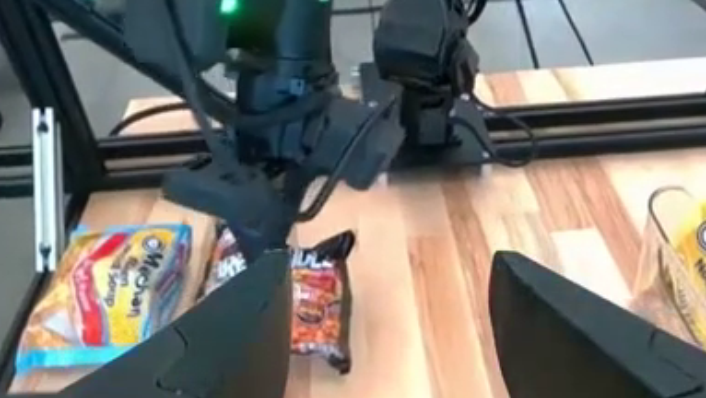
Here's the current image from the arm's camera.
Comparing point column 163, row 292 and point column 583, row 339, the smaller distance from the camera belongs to point column 583, row 339.
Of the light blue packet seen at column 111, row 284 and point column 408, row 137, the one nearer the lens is the light blue packet seen at column 111, row 284.
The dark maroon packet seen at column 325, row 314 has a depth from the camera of 44.6 cm.
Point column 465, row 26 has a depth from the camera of 54.5 cm.
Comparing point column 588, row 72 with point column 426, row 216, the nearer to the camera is point column 426, row 216.
